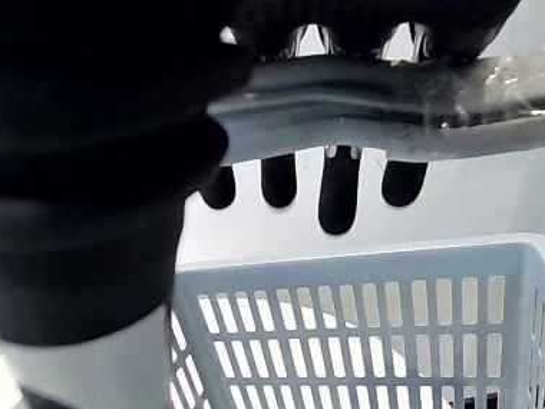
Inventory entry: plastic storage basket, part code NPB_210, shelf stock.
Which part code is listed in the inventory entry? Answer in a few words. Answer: Part code NPB_210
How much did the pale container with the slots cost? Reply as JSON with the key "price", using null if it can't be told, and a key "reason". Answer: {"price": null, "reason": "The photo does not show what it cost."}
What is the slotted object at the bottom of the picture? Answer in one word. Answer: Basket
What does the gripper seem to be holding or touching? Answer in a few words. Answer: A shiny, clear or silvery item
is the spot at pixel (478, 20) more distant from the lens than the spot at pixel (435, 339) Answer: No
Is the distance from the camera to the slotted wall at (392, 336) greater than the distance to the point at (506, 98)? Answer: Yes
